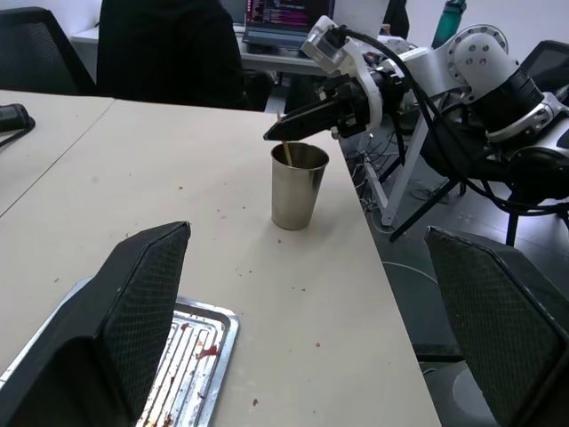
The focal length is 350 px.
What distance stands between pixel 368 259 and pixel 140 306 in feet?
1.14

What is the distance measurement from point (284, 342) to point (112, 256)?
24.4 centimetres

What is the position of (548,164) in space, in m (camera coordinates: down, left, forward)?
(-0.049, -0.252, 0.320)

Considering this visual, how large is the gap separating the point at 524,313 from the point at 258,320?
0.866 ft

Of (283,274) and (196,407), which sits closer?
(196,407)

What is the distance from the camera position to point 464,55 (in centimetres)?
32.5

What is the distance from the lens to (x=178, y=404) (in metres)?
0.24

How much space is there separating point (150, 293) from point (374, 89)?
1.015ft

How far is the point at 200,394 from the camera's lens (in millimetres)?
246

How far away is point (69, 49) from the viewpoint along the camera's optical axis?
93.8cm

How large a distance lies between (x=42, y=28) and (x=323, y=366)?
3.452ft

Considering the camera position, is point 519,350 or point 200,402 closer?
point 519,350

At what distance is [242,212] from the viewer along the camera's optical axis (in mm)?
438

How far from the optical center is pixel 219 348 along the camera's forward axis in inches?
10.85

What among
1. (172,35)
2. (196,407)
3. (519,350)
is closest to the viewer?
(519,350)

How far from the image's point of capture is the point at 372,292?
1.157 feet

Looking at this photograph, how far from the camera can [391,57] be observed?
32.2 cm

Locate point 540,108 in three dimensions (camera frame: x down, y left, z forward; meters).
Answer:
(-0.103, -0.250, 0.327)

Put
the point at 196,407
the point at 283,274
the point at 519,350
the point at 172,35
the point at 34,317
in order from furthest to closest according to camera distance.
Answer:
the point at 172,35 → the point at 283,274 → the point at 34,317 → the point at 196,407 → the point at 519,350

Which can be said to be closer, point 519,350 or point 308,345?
point 519,350

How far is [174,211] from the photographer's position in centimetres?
42.9

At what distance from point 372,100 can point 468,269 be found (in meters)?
0.28

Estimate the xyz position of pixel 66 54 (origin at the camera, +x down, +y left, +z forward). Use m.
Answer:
(-0.433, 0.569, 0.930)
